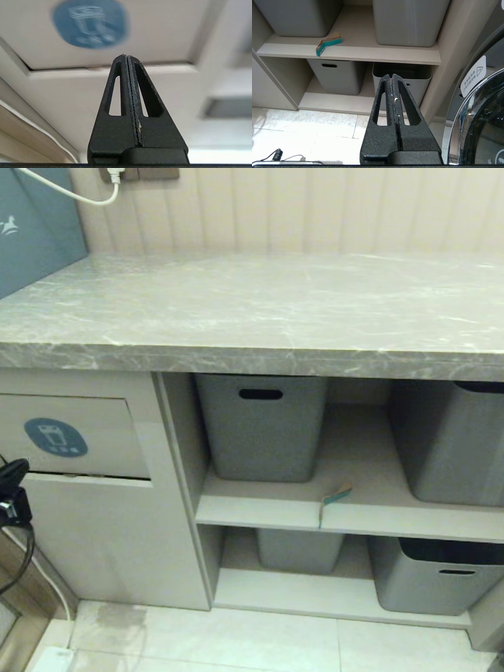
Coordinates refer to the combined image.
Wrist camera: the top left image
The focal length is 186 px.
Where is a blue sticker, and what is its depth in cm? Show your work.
Pixel: (90, 21)
Edge pixels: (53, 21), (126, 21)
Apparent size = 126 - 53 = 73 px
True size: about 9.9 cm
Distance = focal length * true size / apparent size = 186 * 9.9 / 73 = 25.2 cm
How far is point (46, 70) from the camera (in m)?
0.345
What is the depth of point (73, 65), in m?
0.331
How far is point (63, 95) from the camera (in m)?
0.392
